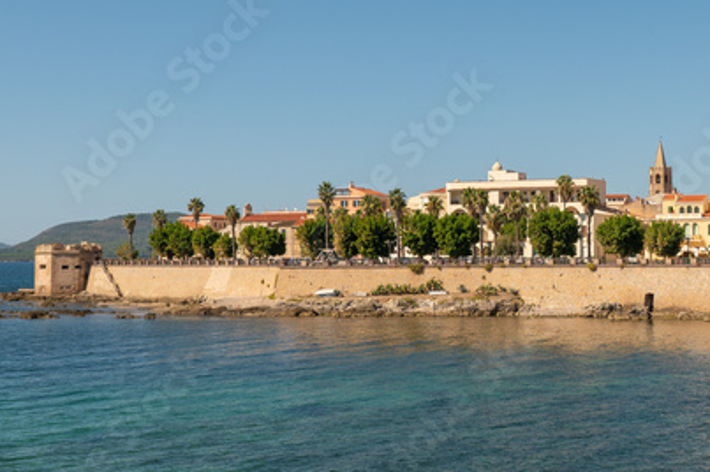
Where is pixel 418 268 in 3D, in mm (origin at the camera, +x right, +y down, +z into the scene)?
(5433, 2707, 79963)

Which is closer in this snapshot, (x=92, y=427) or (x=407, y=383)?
(x=92, y=427)

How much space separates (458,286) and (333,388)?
38527mm

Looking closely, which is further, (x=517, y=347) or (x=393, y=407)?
(x=517, y=347)

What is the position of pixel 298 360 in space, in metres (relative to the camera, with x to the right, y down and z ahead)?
(-2.49, 6.09, 49.51)

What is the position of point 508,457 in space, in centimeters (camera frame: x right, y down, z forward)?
(411, 586, 2560)

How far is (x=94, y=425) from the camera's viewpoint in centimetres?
3402

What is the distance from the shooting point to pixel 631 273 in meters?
66.8

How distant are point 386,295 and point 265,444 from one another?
1908 inches

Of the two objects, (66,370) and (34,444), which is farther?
(66,370)

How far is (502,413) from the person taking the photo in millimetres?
31985

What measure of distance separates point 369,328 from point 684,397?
1304 inches

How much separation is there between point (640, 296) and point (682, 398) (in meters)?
33.9

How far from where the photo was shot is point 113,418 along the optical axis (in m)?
35.1

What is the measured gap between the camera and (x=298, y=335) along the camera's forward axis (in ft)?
203

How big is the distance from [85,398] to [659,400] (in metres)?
21.9

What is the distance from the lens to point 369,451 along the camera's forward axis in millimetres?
27360

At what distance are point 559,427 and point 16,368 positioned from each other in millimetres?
31333

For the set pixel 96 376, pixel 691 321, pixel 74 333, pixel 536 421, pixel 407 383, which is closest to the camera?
pixel 536 421

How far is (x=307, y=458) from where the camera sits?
2701 cm

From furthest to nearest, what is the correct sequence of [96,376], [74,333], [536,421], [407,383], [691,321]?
[74,333], [691,321], [96,376], [407,383], [536,421]

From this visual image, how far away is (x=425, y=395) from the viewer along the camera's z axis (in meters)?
36.5

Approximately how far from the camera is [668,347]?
48.1 meters
